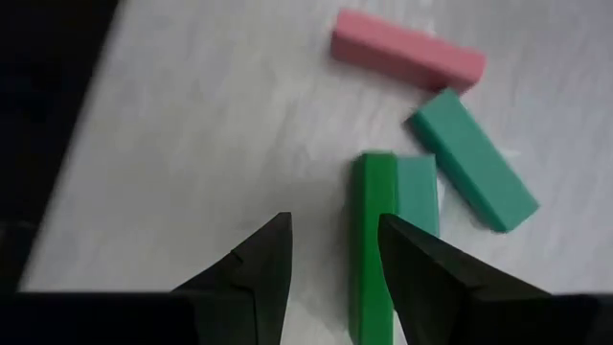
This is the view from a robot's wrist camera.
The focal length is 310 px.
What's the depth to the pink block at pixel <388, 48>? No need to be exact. 15 centimeters.
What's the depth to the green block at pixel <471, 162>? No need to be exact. 15 centimeters.
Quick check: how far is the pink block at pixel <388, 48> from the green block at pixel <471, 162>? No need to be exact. 7 centimeters.
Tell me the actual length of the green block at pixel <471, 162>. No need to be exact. 7 centimeters.
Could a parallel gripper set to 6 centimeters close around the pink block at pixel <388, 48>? Yes.
